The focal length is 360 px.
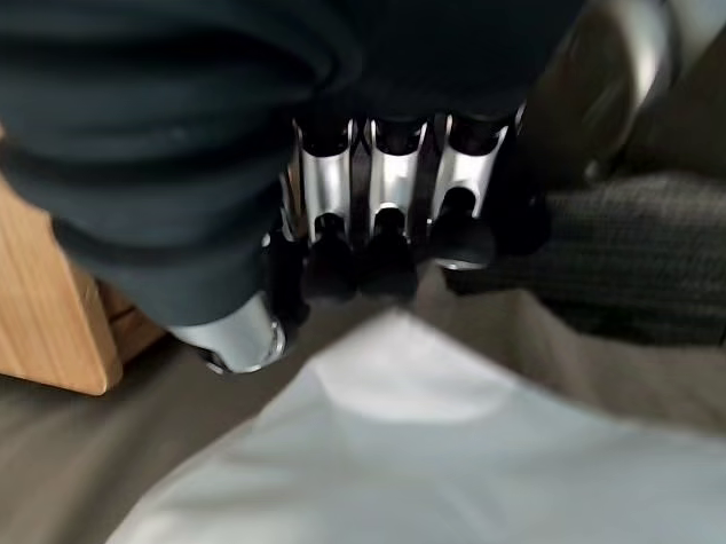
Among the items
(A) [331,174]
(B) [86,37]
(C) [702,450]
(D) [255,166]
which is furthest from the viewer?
(C) [702,450]

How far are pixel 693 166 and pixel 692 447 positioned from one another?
14.9cm

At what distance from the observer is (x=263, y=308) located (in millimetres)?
90

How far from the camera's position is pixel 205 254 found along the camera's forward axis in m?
0.065

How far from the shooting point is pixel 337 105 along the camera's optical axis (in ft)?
0.279

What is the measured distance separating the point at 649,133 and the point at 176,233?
0.843 ft

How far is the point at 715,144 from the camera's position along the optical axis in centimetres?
19.5

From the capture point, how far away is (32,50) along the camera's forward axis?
40 millimetres

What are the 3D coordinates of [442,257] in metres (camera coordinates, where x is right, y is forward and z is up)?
(0.027, 0.126, 0.005)

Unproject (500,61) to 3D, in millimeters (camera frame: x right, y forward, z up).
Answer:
(28, 78, 43)

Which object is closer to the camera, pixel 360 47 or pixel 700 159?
pixel 360 47

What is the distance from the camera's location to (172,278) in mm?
66

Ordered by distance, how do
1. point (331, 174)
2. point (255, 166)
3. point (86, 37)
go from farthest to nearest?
1. point (331, 174)
2. point (255, 166)
3. point (86, 37)

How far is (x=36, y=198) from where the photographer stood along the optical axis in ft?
0.172

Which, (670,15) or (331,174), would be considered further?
(670,15)

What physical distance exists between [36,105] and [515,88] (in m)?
0.088

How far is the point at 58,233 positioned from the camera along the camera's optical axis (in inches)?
2.43

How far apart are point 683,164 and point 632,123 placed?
36 mm

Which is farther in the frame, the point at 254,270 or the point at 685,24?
the point at 685,24

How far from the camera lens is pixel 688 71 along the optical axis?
7.54 inches

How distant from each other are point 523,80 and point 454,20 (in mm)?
28

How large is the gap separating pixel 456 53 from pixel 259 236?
0.051 m

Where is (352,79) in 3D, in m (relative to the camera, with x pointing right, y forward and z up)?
(-0.002, 0.068, 0.035)
